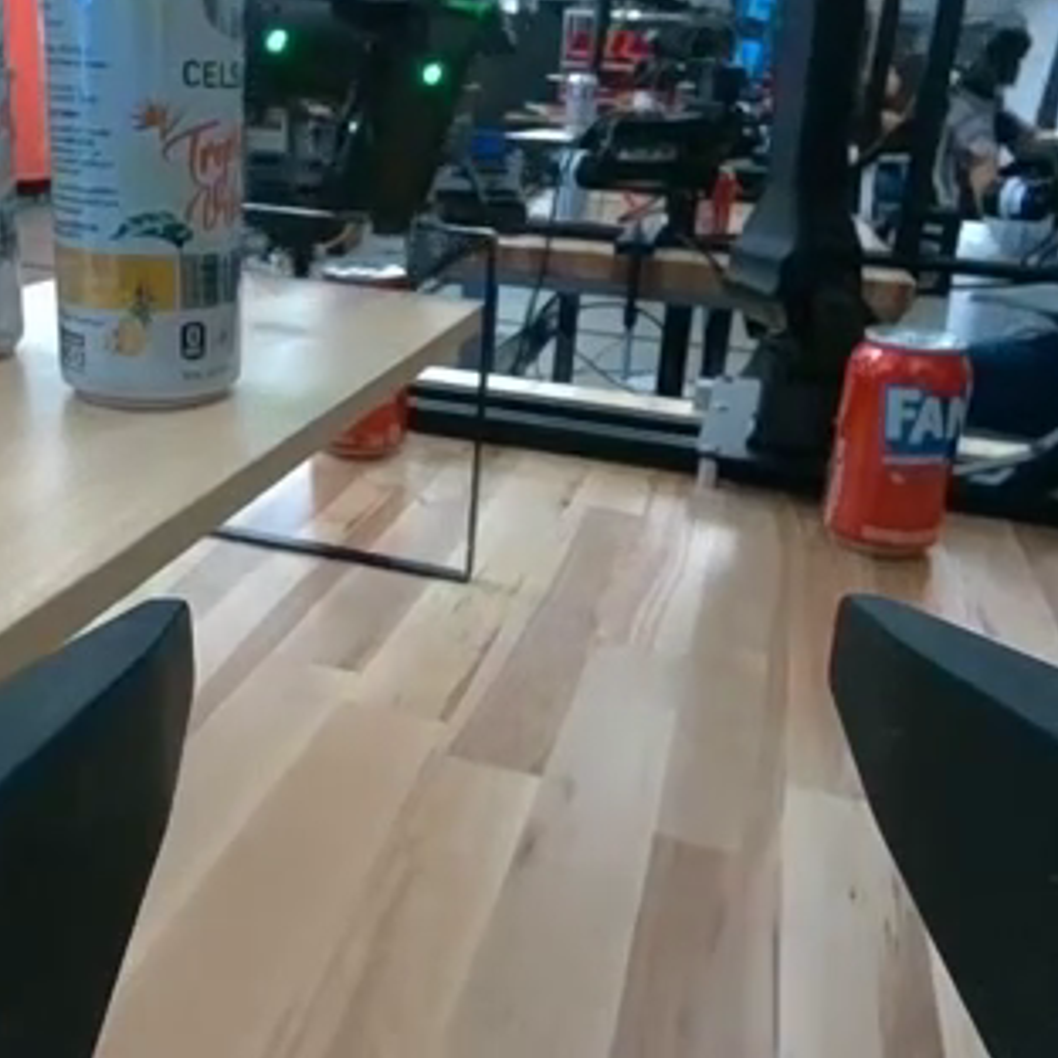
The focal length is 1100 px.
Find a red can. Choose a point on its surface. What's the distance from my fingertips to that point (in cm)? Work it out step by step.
Where the fingertips would meet: at (527, 651), depth ≈ 11.0 cm
Red can: at (910, 381), depth ≈ 60.8 cm
Forward = object depth - fingertip depth = 60.8 - 11.0 = 49.8 cm
Right of the fingertips ≈ 26.0 cm
Down from the fingertips ≈ -6.3 cm
Distance = √(forward² + right² + down²) = √(49.8² + 26.0² + (-6.3)²) = 56.5 cm
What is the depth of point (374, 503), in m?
0.669
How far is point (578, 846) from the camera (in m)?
0.379
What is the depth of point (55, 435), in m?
0.316
